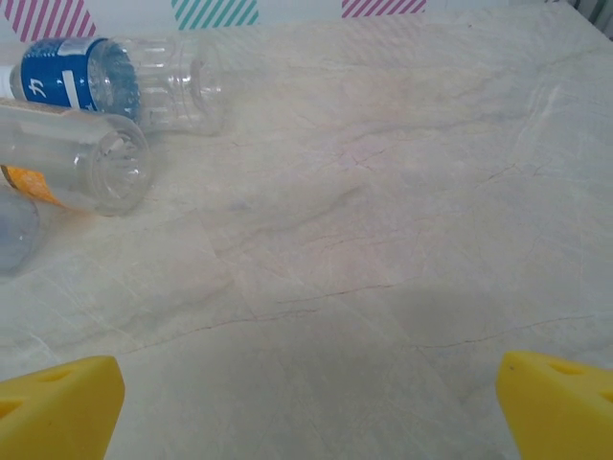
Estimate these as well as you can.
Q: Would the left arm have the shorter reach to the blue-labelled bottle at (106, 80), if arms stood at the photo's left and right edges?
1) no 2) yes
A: 2) yes
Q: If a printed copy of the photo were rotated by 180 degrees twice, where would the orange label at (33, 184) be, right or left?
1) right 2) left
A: 2) left
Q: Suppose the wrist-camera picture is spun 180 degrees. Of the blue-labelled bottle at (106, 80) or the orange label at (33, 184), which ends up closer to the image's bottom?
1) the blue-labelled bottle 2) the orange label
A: 1) the blue-labelled bottle
